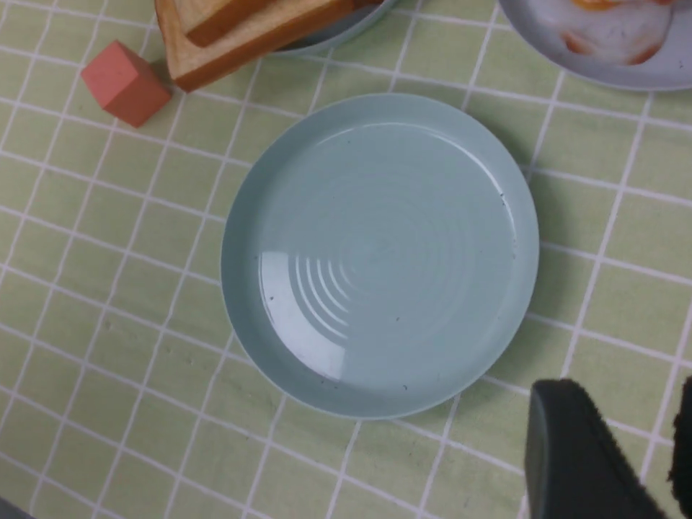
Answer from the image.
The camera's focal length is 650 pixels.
Operator: What's the depth of the spot at 634,116 in this frame?
Robot: 13.7 inches
Operator: What's the depth of the spot at 313,175 in this frame?
Robot: 15.9 inches
Operator: What's the depth of the spot at 308,290 in this frame?
Robot: 15.4 inches
Operator: What's the depth of the spot at 238,370 in this frame?
Robot: 15.7 inches
Operator: What's the depth of the spot at 74,148 in this frame?
Robot: 18.8 inches
